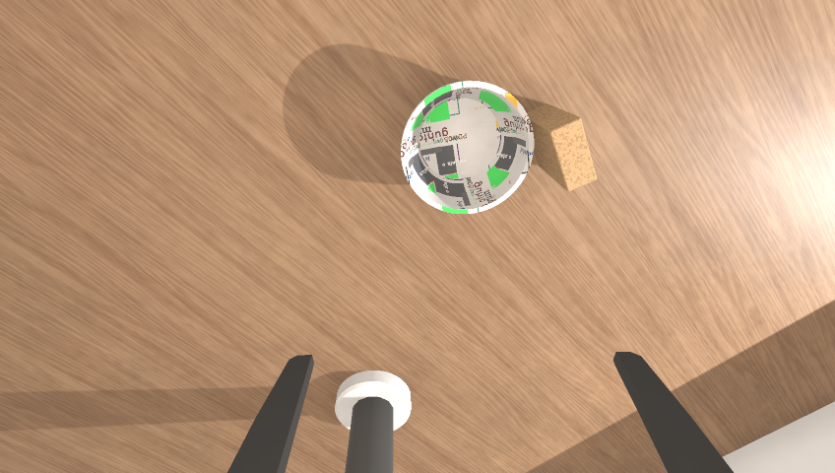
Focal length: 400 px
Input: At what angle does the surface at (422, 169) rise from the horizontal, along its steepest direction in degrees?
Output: 64
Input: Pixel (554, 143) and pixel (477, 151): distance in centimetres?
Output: 8
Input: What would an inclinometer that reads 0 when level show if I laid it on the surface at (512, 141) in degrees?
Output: 68
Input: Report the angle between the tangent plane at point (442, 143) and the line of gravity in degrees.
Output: 90
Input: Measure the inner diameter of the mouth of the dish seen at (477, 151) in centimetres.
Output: 10
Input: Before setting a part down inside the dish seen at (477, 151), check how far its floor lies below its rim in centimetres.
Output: 4
